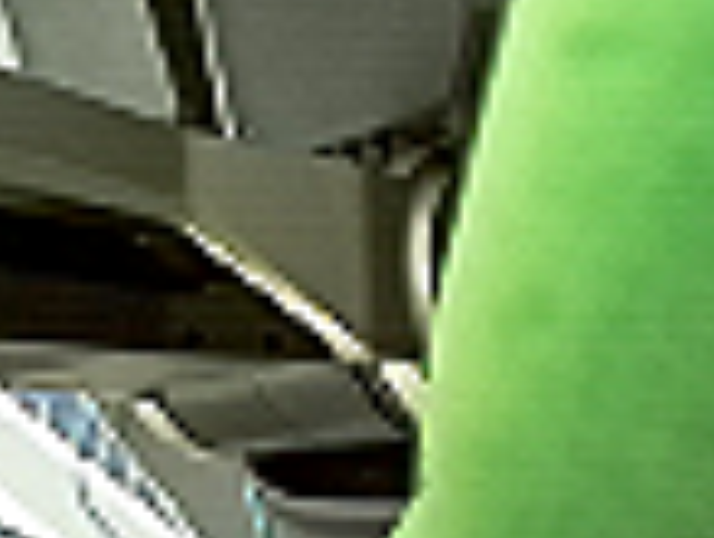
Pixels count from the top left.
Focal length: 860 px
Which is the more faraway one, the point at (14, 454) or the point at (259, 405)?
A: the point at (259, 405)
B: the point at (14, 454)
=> B
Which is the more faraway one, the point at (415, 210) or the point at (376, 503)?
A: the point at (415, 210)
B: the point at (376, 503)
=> B
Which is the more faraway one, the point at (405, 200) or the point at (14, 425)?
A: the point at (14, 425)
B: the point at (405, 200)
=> A
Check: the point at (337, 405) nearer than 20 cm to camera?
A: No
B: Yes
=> A
